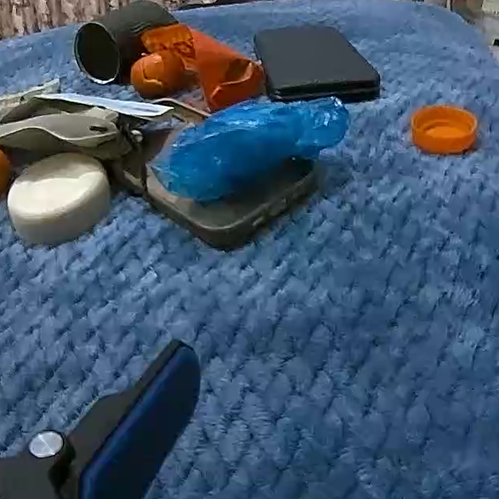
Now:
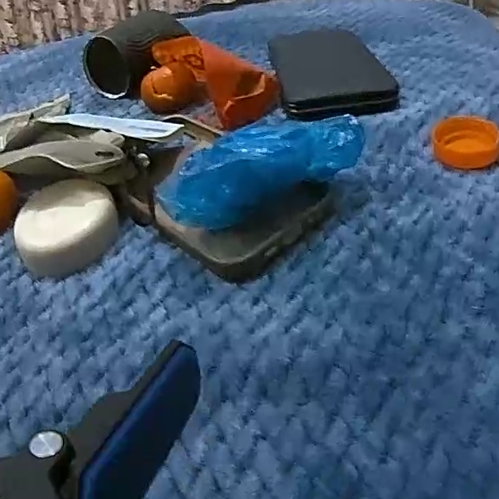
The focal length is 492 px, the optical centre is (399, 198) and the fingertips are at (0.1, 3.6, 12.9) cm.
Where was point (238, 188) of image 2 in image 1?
[231, 159]
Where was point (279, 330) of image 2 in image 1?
[266, 292]
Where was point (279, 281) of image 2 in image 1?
[265, 249]
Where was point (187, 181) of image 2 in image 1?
[181, 152]
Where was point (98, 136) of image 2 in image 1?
[92, 112]
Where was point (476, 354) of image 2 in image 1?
[453, 317]
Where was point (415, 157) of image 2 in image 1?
[394, 142]
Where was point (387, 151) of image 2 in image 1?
[367, 136]
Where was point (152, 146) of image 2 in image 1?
[144, 125]
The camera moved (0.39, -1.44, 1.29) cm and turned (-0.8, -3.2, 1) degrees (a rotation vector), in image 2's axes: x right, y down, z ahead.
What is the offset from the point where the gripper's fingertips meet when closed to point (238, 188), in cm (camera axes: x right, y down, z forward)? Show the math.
In image 1: (231, 159)
Lens distortion: small
Corrected for the turn = (231, 159) rotated by (0.8, 3.2, -1) degrees = (260, 155)
Parallax in y = 155 - 188 = -33 px
Pixels from centre = 155 - 198 = -43 px
Depth = (focal length * move down - pixels from centre * move ahead) / parallax = (492 * (-1.44) - (-43) * 1.29) / (-33) = (-708.48 - (-55.47)) / (-33) = -653.01 / (-33) = 19.8 cm
Right of the camera ~ -6.7 cm
Down from the camera ~ -0.4 cm
Offset = (right, down, depth) - fingertips = (-6.7, -0.4, 19.8) - (0.1, 3.6, 12.9) = (-6.8, -4.0, 6.9) cm
Between the fingers? no
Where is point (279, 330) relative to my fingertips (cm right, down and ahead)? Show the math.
In image 1: (266, 292)
Lens distortion: too large to triangulate
Depth ~ 17.6 cm
Right of the camera ~ -4.5 cm
Down from the camera ~ 5.0 cm
Offset = (right, down, depth) - fingertips = (-4.5, 5.0, 17.6) - (0.1, 3.6, 12.9) = (-4.6, 1.4, 4.7) cm
Between the fingers? no
